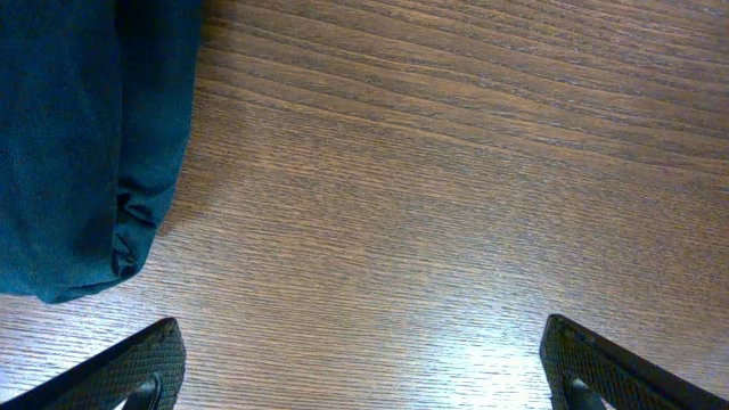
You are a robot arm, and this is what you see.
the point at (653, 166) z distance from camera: 161 mm
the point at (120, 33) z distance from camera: 116 mm
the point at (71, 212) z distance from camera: 108 mm
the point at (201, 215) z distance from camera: 156 mm
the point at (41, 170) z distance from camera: 103 mm
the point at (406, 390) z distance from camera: 178 mm
